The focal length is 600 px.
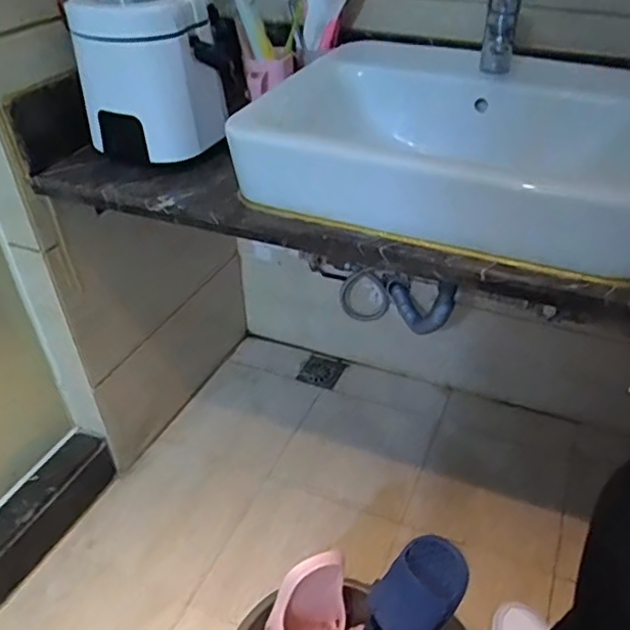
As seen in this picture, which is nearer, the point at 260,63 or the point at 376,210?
the point at 376,210

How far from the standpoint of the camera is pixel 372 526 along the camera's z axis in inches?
46.45

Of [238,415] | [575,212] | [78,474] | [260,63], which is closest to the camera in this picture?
[575,212]

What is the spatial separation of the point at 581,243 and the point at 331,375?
91.5 cm

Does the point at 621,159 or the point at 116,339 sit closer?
the point at 621,159

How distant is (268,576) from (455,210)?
0.77 meters

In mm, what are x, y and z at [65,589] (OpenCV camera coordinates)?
(-436, 483, 1074)

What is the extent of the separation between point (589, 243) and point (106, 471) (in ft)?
3.33

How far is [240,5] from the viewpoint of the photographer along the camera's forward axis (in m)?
0.93

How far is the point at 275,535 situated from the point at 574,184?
2.719 ft

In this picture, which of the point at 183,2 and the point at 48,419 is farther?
the point at 48,419

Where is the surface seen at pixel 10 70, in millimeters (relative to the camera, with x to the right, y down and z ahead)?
(-395, -319, 829)

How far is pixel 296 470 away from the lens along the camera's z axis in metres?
1.25

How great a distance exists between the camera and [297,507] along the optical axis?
121.3cm

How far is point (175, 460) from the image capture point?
1.30 meters

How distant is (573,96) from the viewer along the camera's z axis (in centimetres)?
82.3

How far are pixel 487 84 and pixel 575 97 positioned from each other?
0.434 ft

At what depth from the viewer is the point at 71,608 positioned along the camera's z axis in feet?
3.47

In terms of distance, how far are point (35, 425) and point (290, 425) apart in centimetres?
51.8

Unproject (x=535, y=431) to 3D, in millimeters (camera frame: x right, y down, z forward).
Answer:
(522, 276, 1391)

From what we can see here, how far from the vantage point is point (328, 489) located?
1.23 meters

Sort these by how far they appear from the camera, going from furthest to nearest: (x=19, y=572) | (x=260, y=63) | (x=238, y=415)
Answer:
(x=238, y=415) → (x=19, y=572) → (x=260, y=63)

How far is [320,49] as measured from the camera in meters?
1.09
